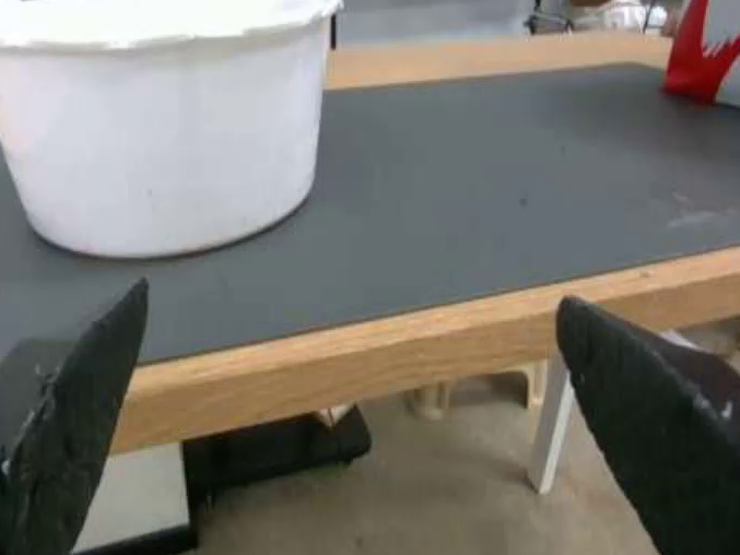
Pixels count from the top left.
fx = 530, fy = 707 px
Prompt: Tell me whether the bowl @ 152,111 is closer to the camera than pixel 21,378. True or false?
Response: false

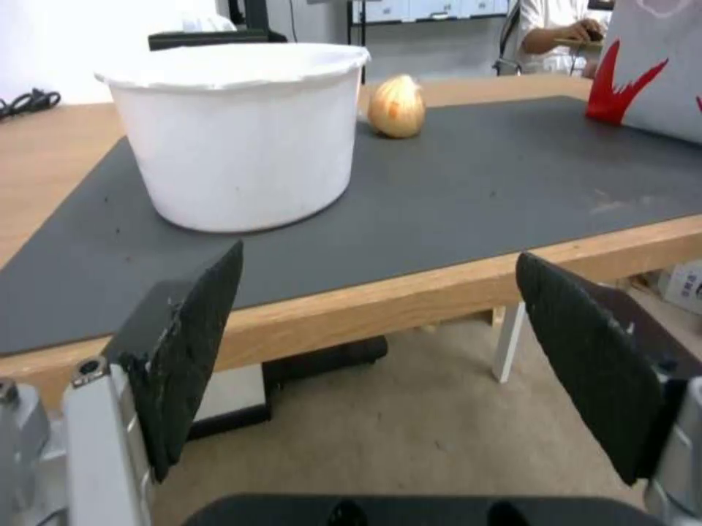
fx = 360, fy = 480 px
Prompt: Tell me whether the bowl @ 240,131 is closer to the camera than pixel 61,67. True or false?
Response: true

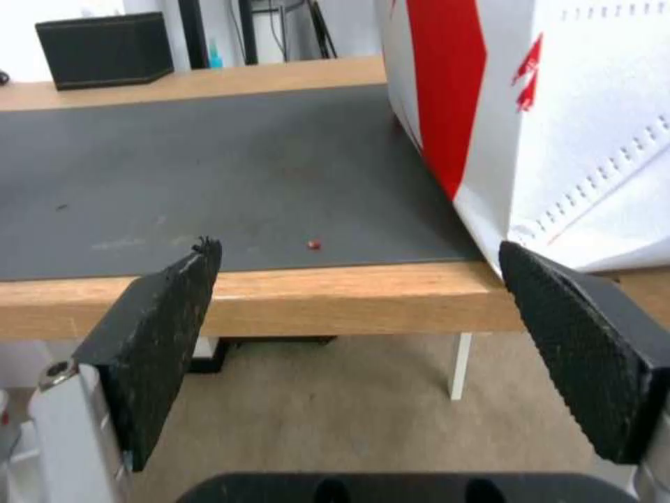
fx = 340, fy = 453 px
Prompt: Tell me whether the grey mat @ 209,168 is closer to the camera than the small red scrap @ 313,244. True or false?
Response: false

